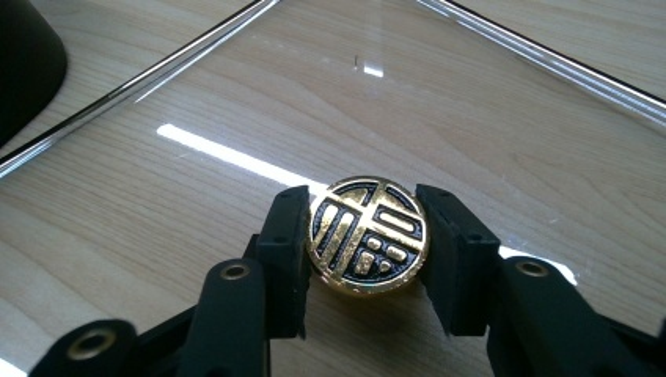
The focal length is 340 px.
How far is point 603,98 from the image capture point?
148 mm

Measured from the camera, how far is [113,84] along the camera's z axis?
0.500ft

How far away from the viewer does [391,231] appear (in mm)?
85

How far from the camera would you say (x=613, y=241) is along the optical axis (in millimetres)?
118

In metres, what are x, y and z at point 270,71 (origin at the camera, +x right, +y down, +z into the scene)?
(-0.028, -0.054, 0.155)

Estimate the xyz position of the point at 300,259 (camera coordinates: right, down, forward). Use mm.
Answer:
(-7, 16, 77)

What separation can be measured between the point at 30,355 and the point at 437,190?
5.07 inches

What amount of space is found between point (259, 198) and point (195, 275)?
3.4 centimetres

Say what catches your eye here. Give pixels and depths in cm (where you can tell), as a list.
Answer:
- wooden table [71, 236]: 11.9 cm
- round black-and-gold token [366, 234]: 8.6 cm
- clear sheet [236, 118]

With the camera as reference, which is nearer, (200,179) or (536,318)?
(536,318)

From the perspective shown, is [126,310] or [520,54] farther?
[520,54]

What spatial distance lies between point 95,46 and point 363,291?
176mm

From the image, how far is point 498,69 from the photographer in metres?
0.156

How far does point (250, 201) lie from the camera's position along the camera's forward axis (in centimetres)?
12.5

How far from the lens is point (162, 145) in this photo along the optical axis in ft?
0.448

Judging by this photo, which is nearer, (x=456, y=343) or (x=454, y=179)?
(x=456, y=343)

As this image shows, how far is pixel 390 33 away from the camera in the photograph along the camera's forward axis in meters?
0.167

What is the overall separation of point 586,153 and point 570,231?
3.7 centimetres
